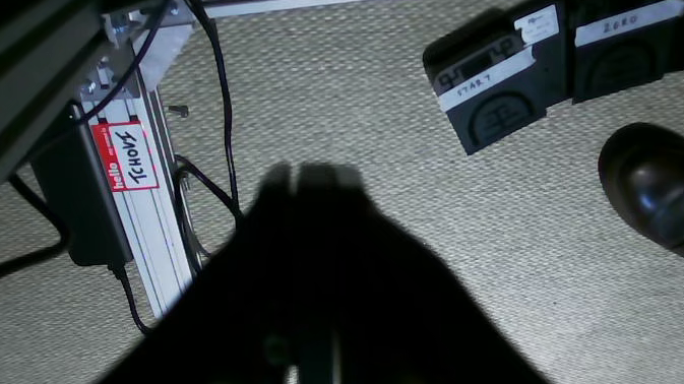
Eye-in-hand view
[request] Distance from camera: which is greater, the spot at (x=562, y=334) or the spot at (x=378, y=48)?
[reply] The spot at (x=562, y=334)
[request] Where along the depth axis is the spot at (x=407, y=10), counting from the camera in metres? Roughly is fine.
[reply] About 0.56 meters
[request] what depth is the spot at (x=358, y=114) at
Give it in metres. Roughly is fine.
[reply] About 0.62 meters
